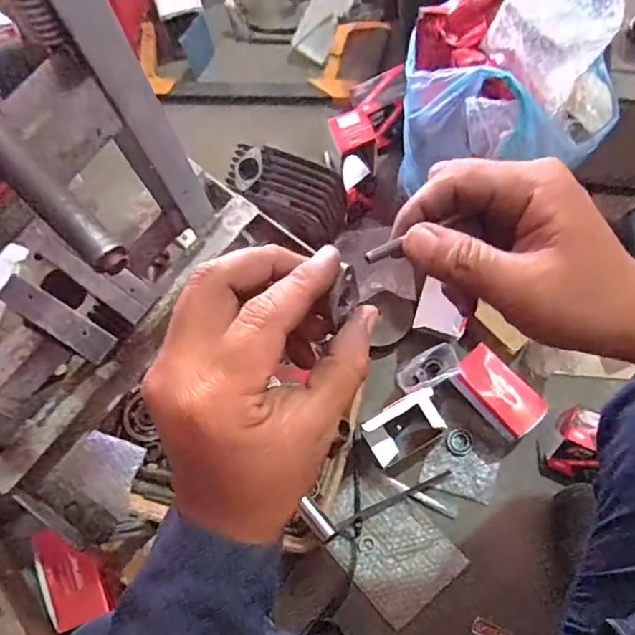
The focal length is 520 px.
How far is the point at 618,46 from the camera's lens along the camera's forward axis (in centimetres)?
68.1

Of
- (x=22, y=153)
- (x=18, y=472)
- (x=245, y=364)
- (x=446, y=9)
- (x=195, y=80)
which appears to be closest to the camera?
(x=245, y=364)

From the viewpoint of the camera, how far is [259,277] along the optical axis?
0.228 metres

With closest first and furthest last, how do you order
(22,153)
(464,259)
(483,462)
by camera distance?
1. (464,259)
2. (22,153)
3. (483,462)

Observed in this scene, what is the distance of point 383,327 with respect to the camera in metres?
0.741

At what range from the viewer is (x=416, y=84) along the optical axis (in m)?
0.599

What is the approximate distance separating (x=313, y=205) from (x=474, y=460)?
0.416 meters

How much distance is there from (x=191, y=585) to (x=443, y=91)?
53.2 cm

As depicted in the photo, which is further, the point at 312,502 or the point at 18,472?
the point at 312,502

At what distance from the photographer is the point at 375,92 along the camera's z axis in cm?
85.0

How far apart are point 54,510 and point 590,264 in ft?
1.897

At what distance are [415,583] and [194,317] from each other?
0.580 metres

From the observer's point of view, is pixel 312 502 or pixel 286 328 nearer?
pixel 286 328

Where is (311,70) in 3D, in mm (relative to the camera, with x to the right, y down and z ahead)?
(-2, -407, 981)

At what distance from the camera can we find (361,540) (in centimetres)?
66.3

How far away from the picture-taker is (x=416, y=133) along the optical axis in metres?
0.615

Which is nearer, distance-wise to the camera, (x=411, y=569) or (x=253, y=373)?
(x=253, y=373)

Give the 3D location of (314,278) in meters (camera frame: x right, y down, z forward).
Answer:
(0.000, -0.013, 0.220)

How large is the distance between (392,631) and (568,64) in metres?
0.685

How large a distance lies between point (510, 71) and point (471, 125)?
5.6 centimetres

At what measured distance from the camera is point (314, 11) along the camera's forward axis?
964mm

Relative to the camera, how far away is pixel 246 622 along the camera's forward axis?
0.236m

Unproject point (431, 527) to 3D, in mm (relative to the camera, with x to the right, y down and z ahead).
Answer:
(160, 294, 664)
